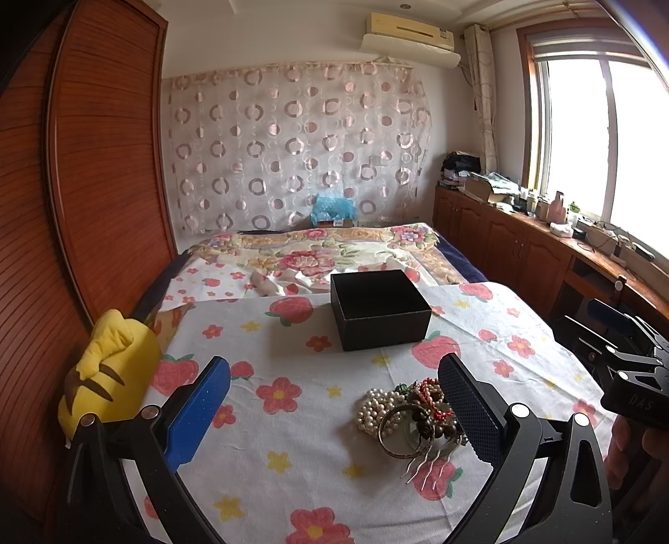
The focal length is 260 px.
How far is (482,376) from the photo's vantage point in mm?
296

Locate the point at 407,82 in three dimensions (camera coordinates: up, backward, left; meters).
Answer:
(1.730, -1.638, -0.631)

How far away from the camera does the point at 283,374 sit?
314 mm

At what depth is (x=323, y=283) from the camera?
100.0cm

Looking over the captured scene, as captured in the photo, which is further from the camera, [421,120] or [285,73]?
[421,120]

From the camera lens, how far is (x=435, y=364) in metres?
0.32

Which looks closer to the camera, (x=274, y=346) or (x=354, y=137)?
(x=274, y=346)

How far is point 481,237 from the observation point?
1653 mm

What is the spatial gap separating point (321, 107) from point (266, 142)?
53.3 centimetres

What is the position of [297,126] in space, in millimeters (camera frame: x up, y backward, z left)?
(1267, -1769, 292)

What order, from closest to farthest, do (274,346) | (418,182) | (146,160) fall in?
(274,346)
(146,160)
(418,182)

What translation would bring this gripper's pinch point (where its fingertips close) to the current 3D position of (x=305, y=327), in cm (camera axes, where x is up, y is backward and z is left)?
(-3.3, -26.6, 4.4)

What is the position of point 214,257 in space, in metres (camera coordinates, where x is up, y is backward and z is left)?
(0.134, -1.169, 0.590)

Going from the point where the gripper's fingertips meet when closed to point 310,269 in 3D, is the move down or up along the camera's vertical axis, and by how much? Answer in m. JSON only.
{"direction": "up", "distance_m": 0.101}

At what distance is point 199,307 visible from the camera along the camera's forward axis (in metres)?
0.44

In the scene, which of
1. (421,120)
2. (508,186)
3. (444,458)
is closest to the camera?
(444,458)

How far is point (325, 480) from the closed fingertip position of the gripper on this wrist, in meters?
0.17

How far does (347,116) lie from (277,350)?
2052mm

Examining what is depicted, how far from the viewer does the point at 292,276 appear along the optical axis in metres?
1.04

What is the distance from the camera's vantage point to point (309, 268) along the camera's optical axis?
3.850ft

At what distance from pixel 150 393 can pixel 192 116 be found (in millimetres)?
2186

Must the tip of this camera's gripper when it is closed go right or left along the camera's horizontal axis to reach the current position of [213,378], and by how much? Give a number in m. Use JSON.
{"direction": "left", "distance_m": 0.049}

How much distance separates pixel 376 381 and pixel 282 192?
200.3 cm

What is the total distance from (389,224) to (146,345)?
6.883 feet

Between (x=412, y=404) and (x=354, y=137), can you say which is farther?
(x=354, y=137)

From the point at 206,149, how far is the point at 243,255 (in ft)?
3.92

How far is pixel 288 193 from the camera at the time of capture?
2.04 meters
